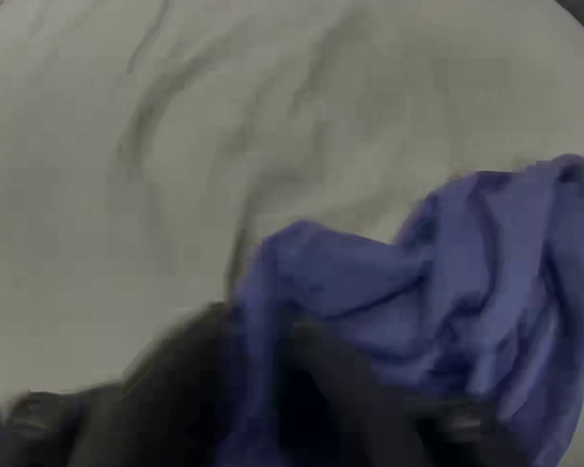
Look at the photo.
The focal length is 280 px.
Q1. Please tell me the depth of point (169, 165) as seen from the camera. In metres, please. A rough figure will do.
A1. 0.14

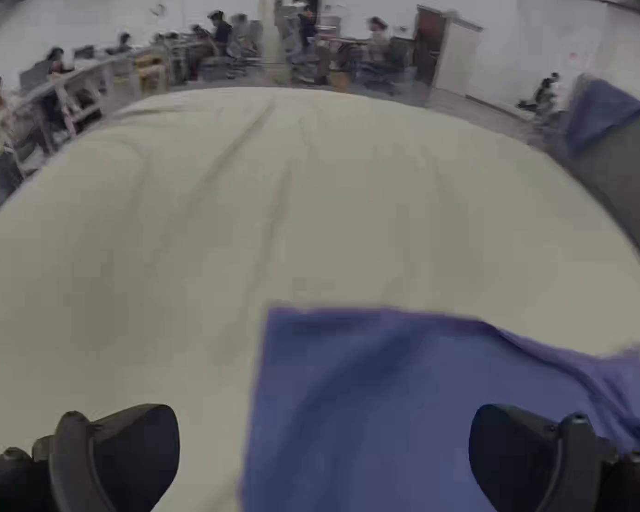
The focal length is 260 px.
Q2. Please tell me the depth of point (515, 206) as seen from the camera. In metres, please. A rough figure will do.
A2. 0.44

